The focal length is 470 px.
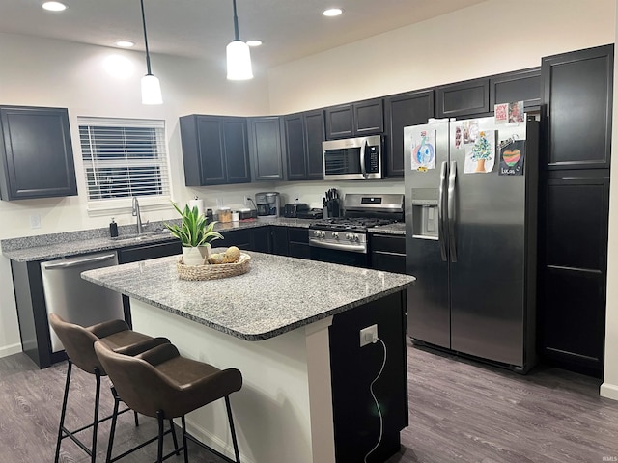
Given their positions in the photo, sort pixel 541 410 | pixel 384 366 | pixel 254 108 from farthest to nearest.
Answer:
pixel 254 108 → pixel 541 410 → pixel 384 366

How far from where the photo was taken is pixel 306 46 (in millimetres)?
4945

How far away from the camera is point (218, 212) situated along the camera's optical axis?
5.44 m

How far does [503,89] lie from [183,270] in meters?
2.69

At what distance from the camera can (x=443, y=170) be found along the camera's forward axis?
332 cm

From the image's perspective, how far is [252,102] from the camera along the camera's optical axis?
5777 millimetres

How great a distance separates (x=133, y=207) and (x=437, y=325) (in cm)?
318

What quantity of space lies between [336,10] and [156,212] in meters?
2.73

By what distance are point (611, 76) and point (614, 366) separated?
1.72 m

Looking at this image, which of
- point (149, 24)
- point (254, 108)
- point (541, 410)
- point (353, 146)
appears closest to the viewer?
point (541, 410)

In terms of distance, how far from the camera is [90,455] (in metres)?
2.40

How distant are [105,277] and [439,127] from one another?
2418 mm

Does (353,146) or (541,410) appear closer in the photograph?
(541,410)

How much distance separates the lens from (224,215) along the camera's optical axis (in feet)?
17.8

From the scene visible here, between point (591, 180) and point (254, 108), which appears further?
point (254, 108)

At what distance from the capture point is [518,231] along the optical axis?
121 inches

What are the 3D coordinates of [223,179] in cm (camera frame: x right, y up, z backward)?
(-96, 58, -526)

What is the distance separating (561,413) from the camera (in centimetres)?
270

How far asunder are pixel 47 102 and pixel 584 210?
4412 millimetres

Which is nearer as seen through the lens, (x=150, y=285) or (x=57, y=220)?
(x=150, y=285)

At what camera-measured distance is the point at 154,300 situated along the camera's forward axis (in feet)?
7.08

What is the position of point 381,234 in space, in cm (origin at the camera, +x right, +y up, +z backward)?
(64, -3, -411)

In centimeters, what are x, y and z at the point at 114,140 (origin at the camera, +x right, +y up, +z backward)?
(-198, 93, -476)
